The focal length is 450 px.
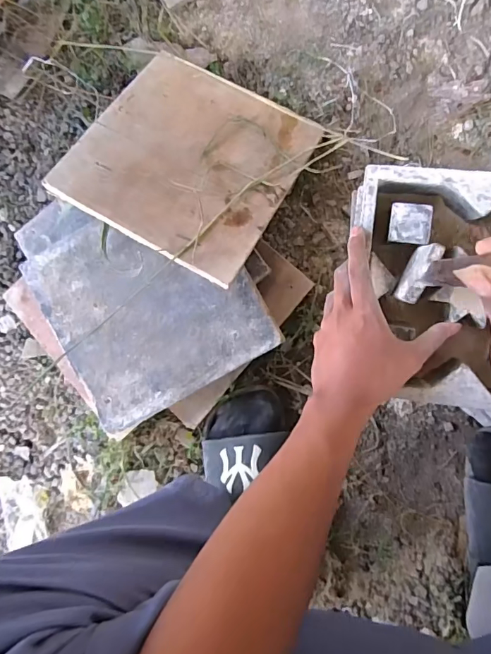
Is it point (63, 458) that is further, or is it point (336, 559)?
point (63, 458)

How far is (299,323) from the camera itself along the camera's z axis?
1.909 ft

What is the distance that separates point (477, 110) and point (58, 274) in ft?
1.815

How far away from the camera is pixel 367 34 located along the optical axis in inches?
21.21

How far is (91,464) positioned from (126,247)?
314mm

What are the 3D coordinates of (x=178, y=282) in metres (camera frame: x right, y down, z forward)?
(-0.081, -0.055, 0.544)

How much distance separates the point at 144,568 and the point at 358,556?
358 millimetres

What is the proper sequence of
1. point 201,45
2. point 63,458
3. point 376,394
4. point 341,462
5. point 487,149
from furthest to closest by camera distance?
point 63,458 → point 201,45 → point 487,149 → point 376,394 → point 341,462

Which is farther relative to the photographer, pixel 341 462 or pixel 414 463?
pixel 414 463

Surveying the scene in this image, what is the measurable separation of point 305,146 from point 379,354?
28.1 cm

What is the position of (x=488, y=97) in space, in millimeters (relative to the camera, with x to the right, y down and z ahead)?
(294, -277, 511)

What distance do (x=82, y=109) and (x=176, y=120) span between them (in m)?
0.167

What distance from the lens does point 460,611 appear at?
0.569 meters

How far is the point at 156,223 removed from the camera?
1.610 feet

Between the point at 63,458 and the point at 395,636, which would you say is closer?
the point at 395,636

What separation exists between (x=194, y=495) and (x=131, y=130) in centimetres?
42.4

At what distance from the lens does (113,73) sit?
0.599 metres

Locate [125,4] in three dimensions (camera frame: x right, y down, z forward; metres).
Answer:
(-0.162, -0.435, 0.573)

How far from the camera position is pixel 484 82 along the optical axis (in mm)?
513

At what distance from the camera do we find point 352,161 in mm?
562

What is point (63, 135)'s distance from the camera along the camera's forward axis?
0.614m

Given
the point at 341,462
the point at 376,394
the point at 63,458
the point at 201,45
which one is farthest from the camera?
the point at 63,458

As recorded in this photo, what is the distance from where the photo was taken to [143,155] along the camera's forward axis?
51.3cm
